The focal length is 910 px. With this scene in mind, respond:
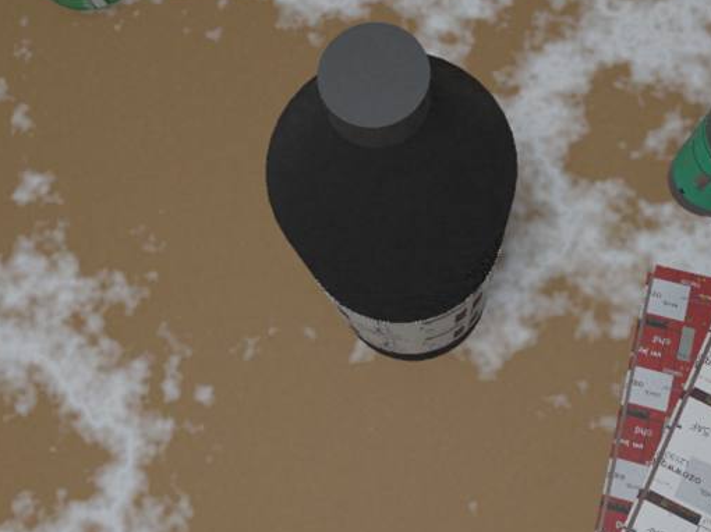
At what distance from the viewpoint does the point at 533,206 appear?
546 mm

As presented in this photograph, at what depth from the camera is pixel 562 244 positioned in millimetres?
539

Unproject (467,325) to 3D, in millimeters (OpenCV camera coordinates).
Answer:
(58, 31, 472)

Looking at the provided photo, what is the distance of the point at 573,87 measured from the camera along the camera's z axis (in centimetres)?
55.9

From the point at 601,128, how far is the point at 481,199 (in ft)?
0.942

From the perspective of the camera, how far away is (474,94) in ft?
0.984

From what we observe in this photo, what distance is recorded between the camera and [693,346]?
498mm

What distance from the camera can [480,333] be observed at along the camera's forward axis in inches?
21.00

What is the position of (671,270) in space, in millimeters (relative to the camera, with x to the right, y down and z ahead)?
(177, 3, 507)

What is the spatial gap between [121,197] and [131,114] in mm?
55

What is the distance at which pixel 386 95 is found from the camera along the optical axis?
23.8 cm

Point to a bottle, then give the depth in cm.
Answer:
(395,190), 27.0 cm

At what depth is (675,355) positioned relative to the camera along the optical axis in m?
0.498
